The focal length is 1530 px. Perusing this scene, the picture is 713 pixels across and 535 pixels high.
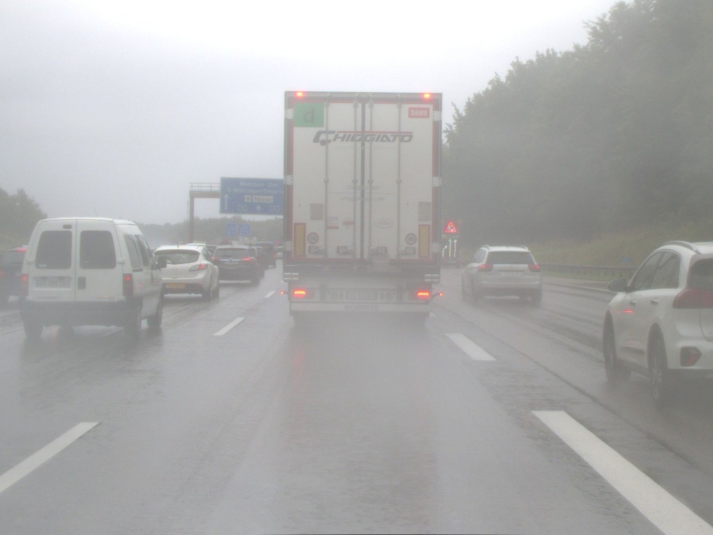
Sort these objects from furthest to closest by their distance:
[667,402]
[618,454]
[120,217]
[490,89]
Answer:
[490,89] → [120,217] → [667,402] → [618,454]

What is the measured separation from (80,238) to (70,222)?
306 millimetres

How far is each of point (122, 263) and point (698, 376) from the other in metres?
12.4

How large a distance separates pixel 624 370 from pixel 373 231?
41.2 ft

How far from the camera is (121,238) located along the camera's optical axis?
23.1m

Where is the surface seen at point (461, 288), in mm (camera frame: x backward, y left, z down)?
(-24912, -1711, 338)

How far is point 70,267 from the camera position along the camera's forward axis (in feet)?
75.8

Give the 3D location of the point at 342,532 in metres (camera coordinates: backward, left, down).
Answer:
(-24.64, 0.23, 4.24)

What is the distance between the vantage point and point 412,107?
81.4ft

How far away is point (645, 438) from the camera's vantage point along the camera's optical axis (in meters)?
12.6

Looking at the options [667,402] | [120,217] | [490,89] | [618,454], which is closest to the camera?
[618,454]

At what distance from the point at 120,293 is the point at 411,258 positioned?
15.7ft

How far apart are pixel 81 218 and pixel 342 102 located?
4.73 meters

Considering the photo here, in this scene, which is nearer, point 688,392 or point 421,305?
point 688,392

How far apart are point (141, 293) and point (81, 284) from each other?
2.94 ft

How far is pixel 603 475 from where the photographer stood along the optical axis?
1037 cm

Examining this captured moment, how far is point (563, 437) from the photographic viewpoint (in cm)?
1219

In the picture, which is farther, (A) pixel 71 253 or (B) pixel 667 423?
(A) pixel 71 253

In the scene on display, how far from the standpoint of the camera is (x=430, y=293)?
25.0 m

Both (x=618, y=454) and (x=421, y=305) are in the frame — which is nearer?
(x=618, y=454)

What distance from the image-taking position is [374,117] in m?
24.8

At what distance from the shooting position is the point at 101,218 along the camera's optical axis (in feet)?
76.0

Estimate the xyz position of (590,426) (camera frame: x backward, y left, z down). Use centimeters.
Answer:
(-1257, -193, 131)
